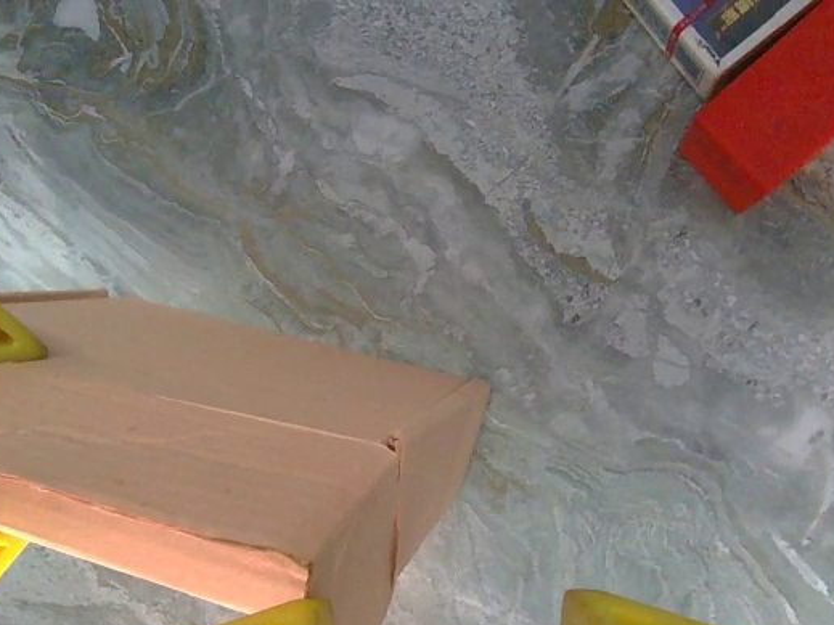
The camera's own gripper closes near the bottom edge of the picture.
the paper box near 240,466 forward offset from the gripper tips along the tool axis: 1.1in
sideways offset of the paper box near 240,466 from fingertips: 1.5in left
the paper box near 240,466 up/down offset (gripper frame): 0.4in up
